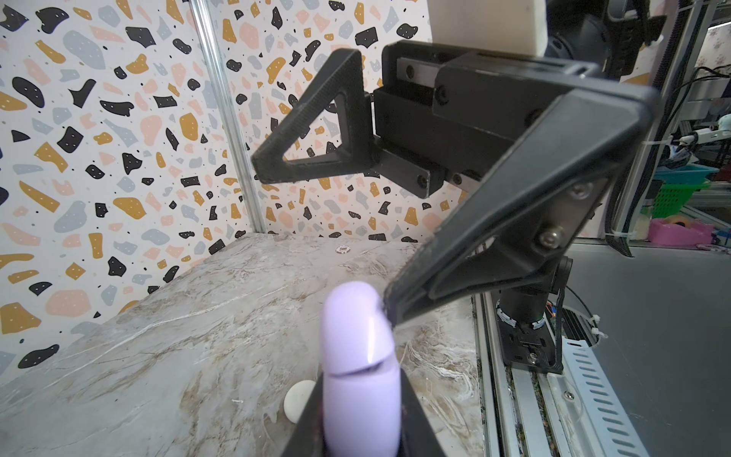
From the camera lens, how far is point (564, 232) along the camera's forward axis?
0.092 m

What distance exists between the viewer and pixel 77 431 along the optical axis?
33.2 centimetres

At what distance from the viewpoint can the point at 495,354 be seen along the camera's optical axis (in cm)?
37.4

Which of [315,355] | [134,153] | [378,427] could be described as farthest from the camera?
[134,153]

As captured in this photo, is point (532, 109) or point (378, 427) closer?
point (378, 427)

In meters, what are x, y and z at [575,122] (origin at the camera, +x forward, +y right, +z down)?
(0.071, 0.060, -0.031)

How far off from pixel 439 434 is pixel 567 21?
0.355m

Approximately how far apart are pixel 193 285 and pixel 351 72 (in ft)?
2.140

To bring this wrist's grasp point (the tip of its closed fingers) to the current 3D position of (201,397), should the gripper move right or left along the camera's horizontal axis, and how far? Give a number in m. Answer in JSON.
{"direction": "left", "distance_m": 0.221}

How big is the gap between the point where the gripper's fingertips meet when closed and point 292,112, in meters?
0.121

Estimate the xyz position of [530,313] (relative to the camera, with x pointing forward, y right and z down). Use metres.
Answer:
(0.394, 0.263, 0.104)

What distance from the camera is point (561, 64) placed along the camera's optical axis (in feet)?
0.298

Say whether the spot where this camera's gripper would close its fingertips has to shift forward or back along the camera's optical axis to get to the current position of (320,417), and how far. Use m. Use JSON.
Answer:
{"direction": "back", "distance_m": 0.023}

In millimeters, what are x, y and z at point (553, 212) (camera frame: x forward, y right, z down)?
(91, 69, -9)

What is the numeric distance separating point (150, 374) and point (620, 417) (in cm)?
63.2

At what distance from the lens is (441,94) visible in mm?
113

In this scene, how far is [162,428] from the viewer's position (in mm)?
326

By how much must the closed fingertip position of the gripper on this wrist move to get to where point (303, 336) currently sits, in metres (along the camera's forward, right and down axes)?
(0.345, -0.097, 0.102)

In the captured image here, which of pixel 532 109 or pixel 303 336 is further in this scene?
pixel 303 336

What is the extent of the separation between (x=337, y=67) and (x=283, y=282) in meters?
0.519

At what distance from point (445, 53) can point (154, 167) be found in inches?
29.06

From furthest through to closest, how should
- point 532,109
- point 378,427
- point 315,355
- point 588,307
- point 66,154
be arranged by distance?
point 66,154 → point 588,307 → point 315,355 → point 532,109 → point 378,427

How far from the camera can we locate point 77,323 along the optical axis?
0.505 metres

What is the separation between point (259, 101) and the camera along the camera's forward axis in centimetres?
76.5

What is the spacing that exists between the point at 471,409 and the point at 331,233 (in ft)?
2.115

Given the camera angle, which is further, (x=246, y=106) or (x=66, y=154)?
(x=246, y=106)

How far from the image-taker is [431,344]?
15.83 inches
